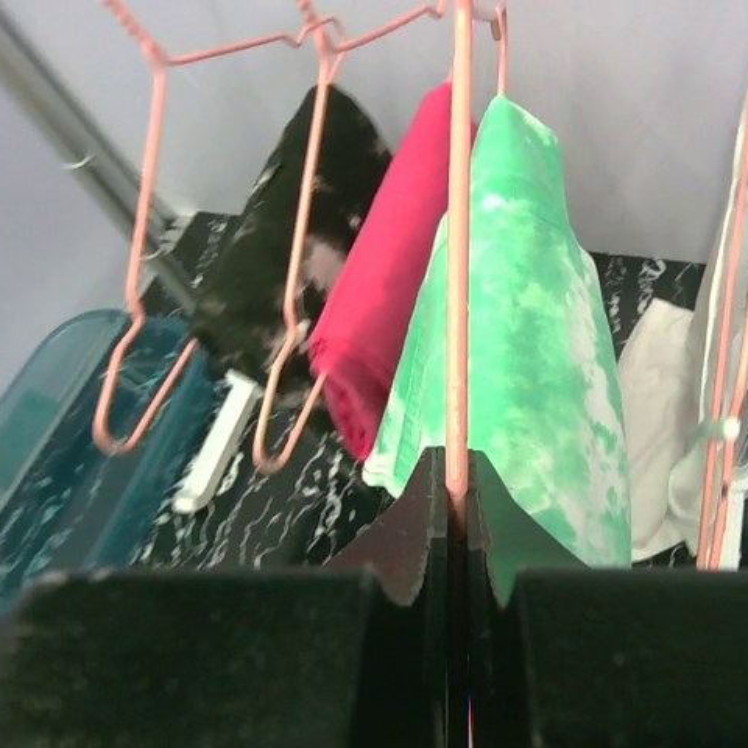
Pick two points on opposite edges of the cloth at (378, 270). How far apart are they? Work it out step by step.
True span ≈ 25.8 cm
Edges: (333, 418), (435, 89)
Apparent span = √((435 − 333)² + (418 − 89)²) = 344 px
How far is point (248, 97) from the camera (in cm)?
74.0
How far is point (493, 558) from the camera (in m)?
0.079
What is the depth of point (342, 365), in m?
0.380
